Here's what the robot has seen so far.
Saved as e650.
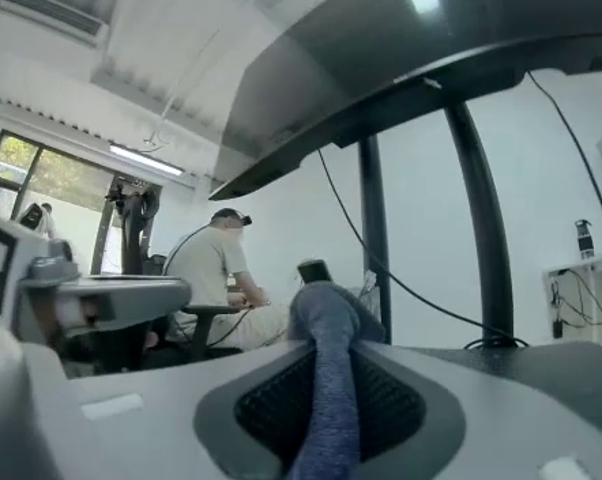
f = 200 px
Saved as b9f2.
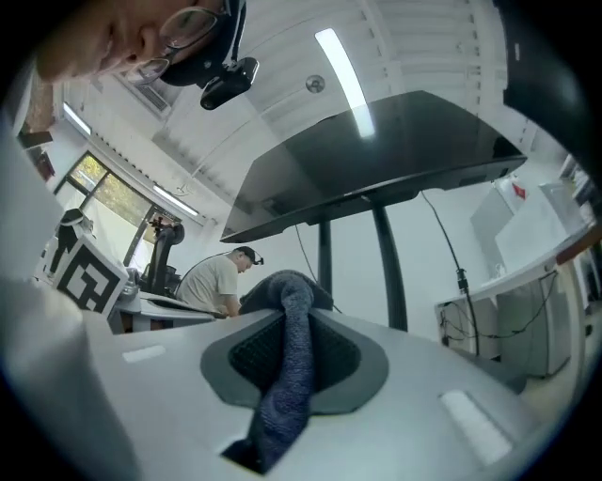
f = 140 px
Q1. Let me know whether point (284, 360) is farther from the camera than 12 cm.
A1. No.

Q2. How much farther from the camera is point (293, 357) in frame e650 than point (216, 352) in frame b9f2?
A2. 3.8 cm.

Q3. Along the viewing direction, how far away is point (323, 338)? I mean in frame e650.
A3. 9.6 cm.

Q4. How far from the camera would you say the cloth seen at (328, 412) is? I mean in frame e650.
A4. 7.2 cm.

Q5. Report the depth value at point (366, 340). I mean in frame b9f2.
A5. 5.8 cm.

